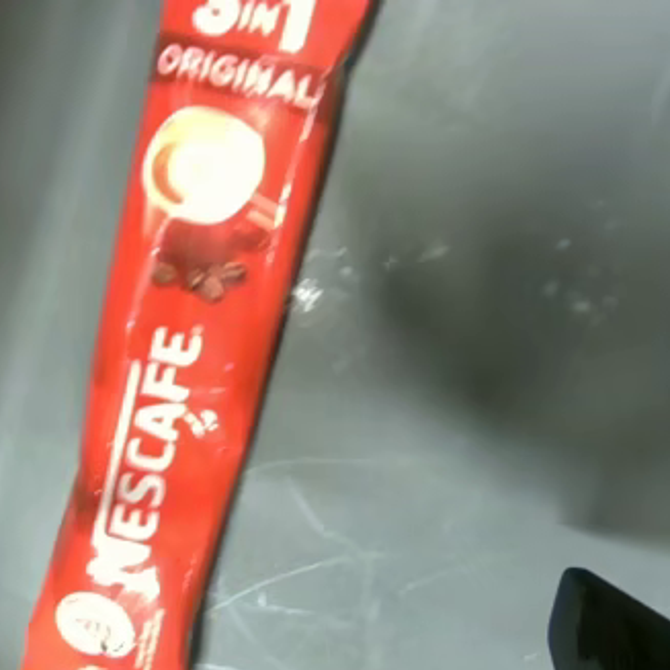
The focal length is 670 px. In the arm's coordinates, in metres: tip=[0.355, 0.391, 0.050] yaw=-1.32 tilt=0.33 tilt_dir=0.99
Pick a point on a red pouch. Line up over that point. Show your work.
Red pouch: at (250, 54)
Going straight down, the gripper lands at: (288, 524)
Gap right in the image ≈ -0.006 m
Gap up in the image ≈ 0.078 m
Image right, in the arm's axes = (cos(yaw), sin(yaw)) = (cos(-1.32), sin(-1.32)) = (0.248, -0.969)
Image up, in the arm's axes = (-sin(yaw), cos(yaw)) = (0.969, 0.248)
Move = gap right * image right + gap up * image up = -0.006 * (0.248, -0.969) + 0.078 * (0.969, 0.248) = (0.074, 0.025) m
Target = tip + move = (0.355, 0.391) + (0.074, 0.025) = (0.429, 0.416) m
Distance to move = sqrt(0.074^2 + 0.025^2) = 0.078 m
Lined up before the move (within 0.02 m)? 0.078 >= 0.02, so no
